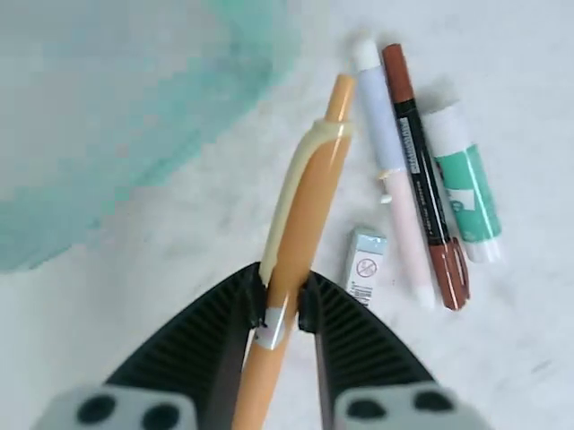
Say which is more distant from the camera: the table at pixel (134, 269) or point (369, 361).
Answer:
the table at pixel (134, 269)
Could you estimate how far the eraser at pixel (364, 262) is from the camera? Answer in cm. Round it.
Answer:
21 cm
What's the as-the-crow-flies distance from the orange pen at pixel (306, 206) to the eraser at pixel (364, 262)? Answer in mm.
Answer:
97 mm
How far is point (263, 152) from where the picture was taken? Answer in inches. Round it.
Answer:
8 in
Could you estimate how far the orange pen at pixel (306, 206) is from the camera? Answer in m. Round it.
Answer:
0.12 m
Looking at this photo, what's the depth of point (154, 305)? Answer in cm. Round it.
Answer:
22 cm
